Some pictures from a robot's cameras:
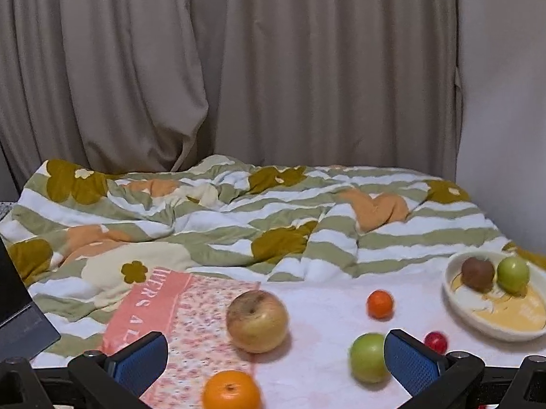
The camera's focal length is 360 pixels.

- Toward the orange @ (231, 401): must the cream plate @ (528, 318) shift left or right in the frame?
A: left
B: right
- A
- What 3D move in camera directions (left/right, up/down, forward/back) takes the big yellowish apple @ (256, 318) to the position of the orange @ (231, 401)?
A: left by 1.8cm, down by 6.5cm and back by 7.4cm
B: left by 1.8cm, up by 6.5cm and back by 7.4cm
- A
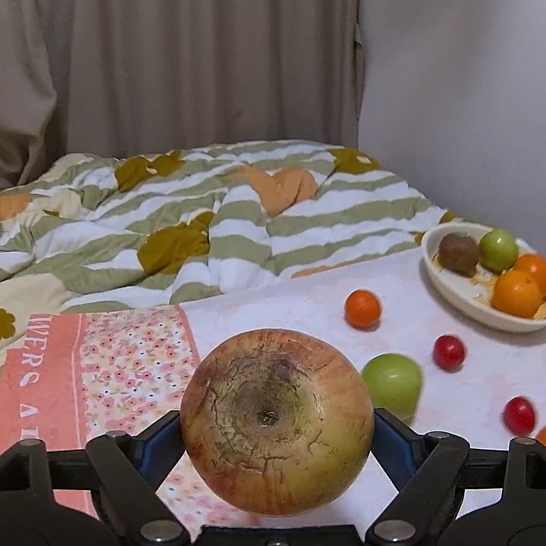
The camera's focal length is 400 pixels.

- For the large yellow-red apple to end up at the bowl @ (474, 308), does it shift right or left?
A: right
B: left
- A
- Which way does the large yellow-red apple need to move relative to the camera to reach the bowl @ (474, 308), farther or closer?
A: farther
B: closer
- A
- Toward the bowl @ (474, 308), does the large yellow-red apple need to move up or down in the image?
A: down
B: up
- B
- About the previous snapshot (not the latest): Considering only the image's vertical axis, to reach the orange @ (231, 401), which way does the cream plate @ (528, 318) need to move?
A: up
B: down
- B
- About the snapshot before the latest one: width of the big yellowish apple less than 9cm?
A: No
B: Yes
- B
